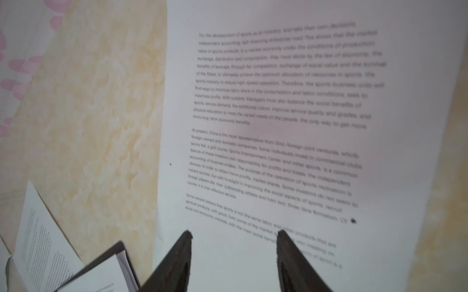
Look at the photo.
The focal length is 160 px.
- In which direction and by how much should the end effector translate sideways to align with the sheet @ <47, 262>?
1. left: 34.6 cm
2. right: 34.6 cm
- 1
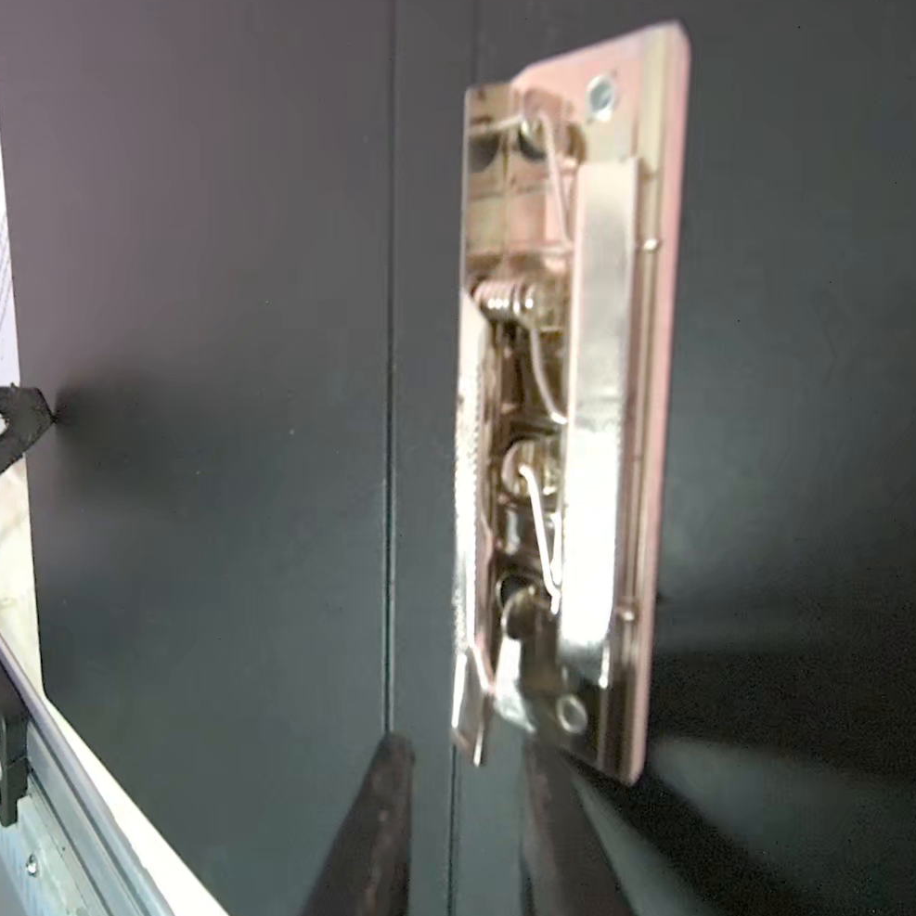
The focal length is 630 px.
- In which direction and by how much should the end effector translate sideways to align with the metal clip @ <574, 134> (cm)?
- right: 1.7 cm
